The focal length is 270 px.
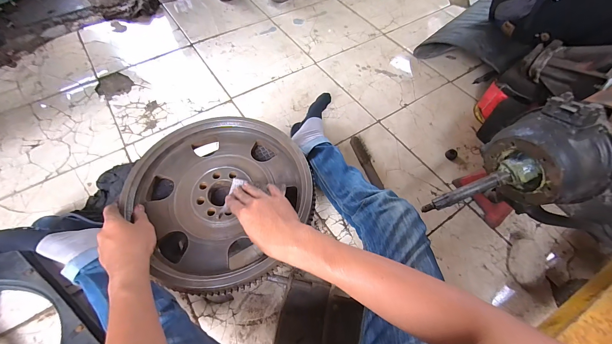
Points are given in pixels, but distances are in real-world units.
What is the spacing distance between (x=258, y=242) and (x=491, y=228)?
0.753 metres

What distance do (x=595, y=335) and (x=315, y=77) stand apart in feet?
3.419

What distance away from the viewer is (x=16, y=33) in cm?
117.4

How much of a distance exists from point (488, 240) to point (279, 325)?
0.631 metres

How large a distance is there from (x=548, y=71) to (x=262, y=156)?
82.9 cm

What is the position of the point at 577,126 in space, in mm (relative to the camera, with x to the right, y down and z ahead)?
(452, -76, 441)

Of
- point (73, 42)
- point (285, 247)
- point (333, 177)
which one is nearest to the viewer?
point (285, 247)

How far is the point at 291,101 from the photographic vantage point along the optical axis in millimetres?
1025

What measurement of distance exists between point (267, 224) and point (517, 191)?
520mm

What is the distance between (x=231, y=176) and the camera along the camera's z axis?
19.02 inches

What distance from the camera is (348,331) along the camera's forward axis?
61.5 cm

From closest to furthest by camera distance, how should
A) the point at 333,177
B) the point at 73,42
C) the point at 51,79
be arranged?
the point at 333,177 < the point at 51,79 < the point at 73,42

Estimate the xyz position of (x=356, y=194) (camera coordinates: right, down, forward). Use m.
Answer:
(0.121, 0.054, 0.633)

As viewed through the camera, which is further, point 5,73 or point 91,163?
point 5,73

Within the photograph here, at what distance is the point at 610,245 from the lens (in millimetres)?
444

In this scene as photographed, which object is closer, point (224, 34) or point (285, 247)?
point (285, 247)

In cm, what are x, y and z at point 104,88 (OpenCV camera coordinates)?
(-79.5, -33.2, 105.0)

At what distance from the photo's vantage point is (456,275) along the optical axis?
0.710 metres

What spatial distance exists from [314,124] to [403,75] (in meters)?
0.524

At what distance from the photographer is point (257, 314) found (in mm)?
652

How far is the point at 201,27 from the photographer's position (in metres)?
1.252

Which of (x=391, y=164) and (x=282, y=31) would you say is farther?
(x=282, y=31)

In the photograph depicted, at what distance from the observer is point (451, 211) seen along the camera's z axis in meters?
0.814
